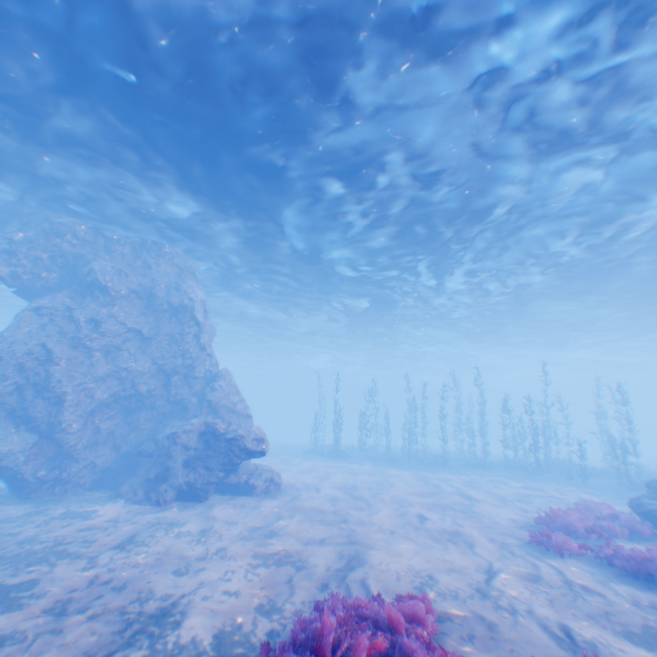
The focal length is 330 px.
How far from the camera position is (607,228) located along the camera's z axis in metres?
15.8

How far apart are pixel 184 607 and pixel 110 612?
1.22m

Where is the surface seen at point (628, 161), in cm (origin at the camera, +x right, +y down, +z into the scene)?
(1079, -599, 1180)

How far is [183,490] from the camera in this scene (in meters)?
13.0

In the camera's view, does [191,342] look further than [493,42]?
Yes

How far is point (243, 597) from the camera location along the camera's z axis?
6.33m

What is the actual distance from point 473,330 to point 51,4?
34.7 metres

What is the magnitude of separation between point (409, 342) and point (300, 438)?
2404 cm

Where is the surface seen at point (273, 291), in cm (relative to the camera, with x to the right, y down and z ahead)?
(-426, -291, 2550)

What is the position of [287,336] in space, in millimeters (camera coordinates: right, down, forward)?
(-4907, 932, 39750)

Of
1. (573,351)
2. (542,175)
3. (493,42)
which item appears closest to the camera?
(493,42)

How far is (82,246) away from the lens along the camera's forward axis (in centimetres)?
1709

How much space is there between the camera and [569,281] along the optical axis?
21750 mm

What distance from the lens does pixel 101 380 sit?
14945 mm

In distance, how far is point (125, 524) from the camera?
1015 cm

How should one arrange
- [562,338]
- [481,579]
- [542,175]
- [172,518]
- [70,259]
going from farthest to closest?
[562,338]
[70,259]
[542,175]
[172,518]
[481,579]

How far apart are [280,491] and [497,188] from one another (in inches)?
641

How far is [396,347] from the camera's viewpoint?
43.5 m

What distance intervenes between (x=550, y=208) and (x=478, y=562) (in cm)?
1417

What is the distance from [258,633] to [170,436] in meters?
10.2

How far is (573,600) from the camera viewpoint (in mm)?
6750

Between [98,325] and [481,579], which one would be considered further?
[98,325]

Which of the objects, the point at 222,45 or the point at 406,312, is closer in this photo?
the point at 222,45
